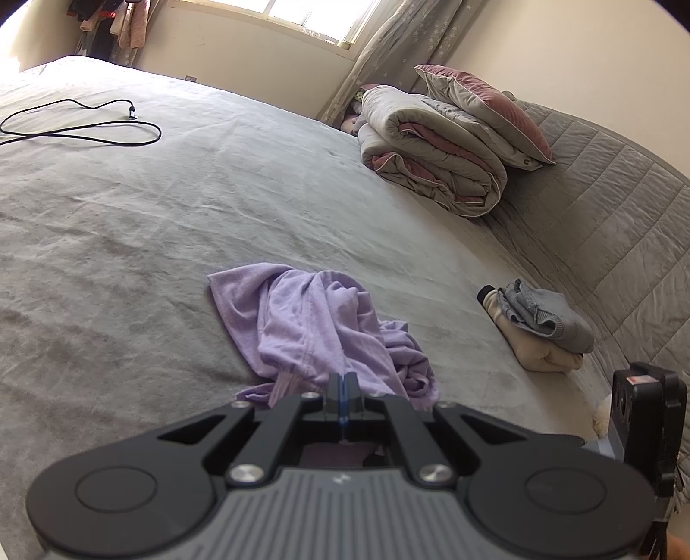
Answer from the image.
I'd like the distance from the camera to the lilac garment at <319, 327>.
9 inches
From this vantage point, how far off is the grey bedcover at <128, 215>?
12 inches
Judging from the image, how far is the grey bedcover at <128, 215> from the lilac garment at <319, 327>?
10 inches
Range to the pillow at <487, 111>?
32 inches
Is the point at <382, 106> in excess of 50 inches from the lens?
No
Between the point at <196, 103> and the point at <394, 77>, which is nearer the lens?
The point at <196, 103>
Out of the point at <578, 281> and the point at <105, 397>, which one is the farther away?
The point at <578, 281>
I'd like the distance from the camera to the point at <474, 400>.
13 inches
